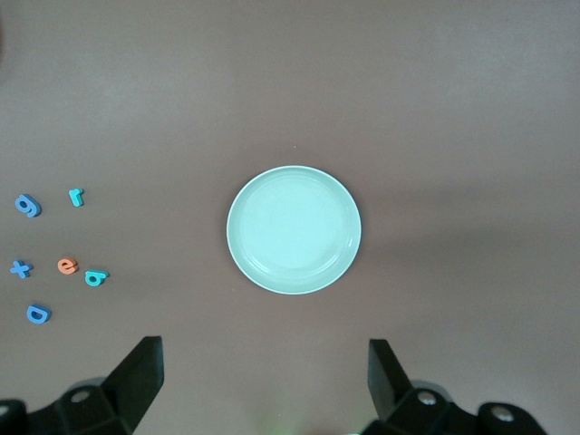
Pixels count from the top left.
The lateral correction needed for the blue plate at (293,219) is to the right.
